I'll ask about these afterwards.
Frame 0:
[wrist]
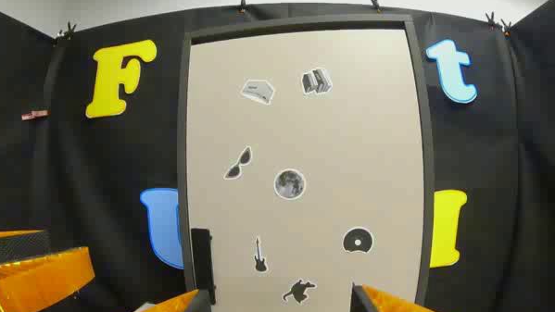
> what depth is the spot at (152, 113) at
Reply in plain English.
The spot at (152, 113) is at a depth of 92.0 centimetres.
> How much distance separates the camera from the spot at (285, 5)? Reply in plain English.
Looking through the camera, the spot at (285, 5) is about 95.6 centimetres away.
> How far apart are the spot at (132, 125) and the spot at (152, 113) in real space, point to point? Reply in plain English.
The straight-line distance between the spot at (132, 125) and the spot at (152, 113) is 8.8 centimetres.
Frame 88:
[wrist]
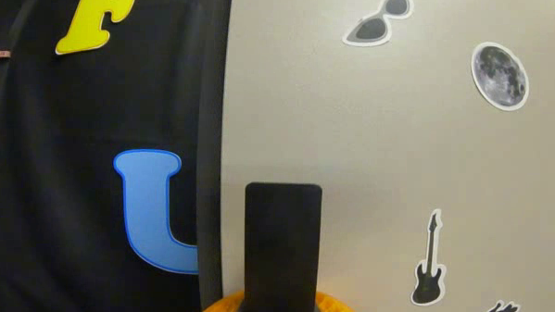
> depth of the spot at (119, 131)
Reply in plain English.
Judging by eye, the spot at (119, 131) is 59.2 centimetres from the camera.
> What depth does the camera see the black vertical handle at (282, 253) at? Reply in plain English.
The black vertical handle at (282, 253) is at a depth of 10.9 centimetres.
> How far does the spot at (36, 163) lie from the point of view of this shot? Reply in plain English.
The distance between the lens and the spot at (36, 163) is 57.0 centimetres.
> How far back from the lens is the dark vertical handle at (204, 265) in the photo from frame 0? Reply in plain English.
The camera is separated from the dark vertical handle at (204, 265) in the photo from frame 0 by 42.0 centimetres.
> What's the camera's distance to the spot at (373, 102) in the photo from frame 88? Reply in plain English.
The spot at (373, 102) in the photo from frame 88 is at a depth of 13.9 centimetres.
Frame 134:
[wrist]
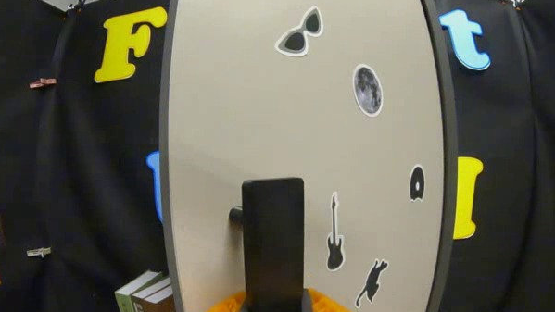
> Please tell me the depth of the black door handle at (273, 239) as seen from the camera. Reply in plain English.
The black door handle at (273, 239) sits 12.4 centimetres from the camera.
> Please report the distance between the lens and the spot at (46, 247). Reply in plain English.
The z-distance from the camera to the spot at (46, 247) is 79.8 centimetres.
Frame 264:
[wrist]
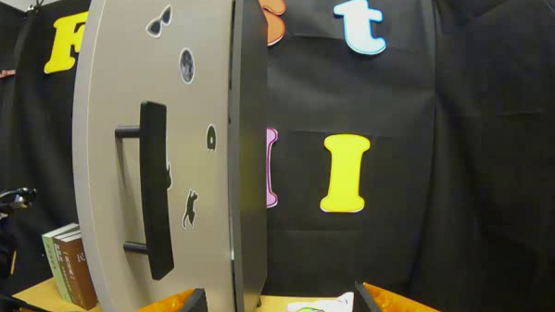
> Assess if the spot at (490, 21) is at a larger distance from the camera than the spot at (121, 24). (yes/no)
Yes
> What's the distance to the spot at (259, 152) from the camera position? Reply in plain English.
Looking through the camera, the spot at (259, 152) is about 68.0 centimetres away.
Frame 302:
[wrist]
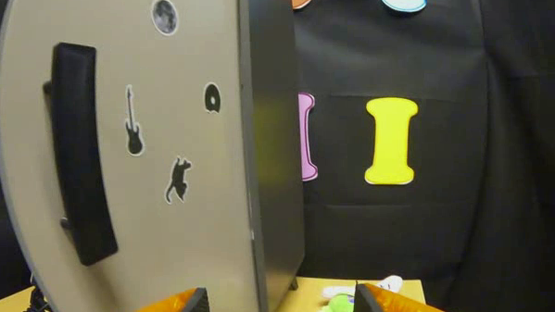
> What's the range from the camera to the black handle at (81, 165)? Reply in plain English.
The estimated depth of the black handle at (81, 165) from the camera is 13.3 centimetres.
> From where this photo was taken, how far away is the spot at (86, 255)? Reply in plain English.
The camera sees the spot at (86, 255) at a depth of 13.1 centimetres.
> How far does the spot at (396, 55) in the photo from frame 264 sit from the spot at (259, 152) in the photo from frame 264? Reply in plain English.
The vector from the spot at (259, 152) in the photo from frame 264 to the spot at (396, 55) in the photo from frame 264 has a length of 66.7 centimetres.
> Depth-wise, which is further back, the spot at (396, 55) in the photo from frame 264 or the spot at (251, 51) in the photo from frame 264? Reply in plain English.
Of the spot at (396, 55) in the photo from frame 264 and the spot at (251, 51) in the photo from frame 264, the one farther from the camera is the spot at (396, 55) in the photo from frame 264.
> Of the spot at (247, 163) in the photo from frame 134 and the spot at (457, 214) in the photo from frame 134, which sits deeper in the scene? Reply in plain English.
Between the spot at (247, 163) in the photo from frame 134 and the spot at (457, 214) in the photo from frame 134, the object deeper in the scene is the spot at (457, 214) in the photo from frame 134.
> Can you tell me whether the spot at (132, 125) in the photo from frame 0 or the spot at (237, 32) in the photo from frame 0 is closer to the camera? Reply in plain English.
Of the two, the spot at (132, 125) in the photo from frame 0 and the spot at (237, 32) in the photo from frame 0, the one nearest the camera is the spot at (237, 32) in the photo from frame 0.
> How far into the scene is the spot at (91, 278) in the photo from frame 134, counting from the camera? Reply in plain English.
Along the camera's viewing axis, the spot at (91, 278) in the photo from frame 134 is 84.2 centimetres out.
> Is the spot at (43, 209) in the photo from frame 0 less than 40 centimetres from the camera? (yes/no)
No
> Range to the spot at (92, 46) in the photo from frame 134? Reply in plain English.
The range from the camera to the spot at (92, 46) in the photo from frame 134 is 90.2 centimetres.
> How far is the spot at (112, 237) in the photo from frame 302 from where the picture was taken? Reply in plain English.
The spot at (112, 237) in the photo from frame 302 has a depth from the camera of 15.2 centimetres.
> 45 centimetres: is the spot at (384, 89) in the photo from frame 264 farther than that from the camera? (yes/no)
Yes
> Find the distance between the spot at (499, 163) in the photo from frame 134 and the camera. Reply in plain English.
The spot at (499, 163) in the photo from frame 134 sits 76.2 centimetres from the camera.
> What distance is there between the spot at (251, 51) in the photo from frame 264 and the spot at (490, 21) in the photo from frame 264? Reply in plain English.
The distance of the spot at (251, 51) in the photo from frame 264 from the spot at (490, 21) in the photo from frame 264 is about 70.3 centimetres.
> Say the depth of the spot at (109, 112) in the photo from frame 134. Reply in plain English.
Along the camera's viewing axis, the spot at (109, 112) in the photo from frame 134 is 87.3 centimetres out.
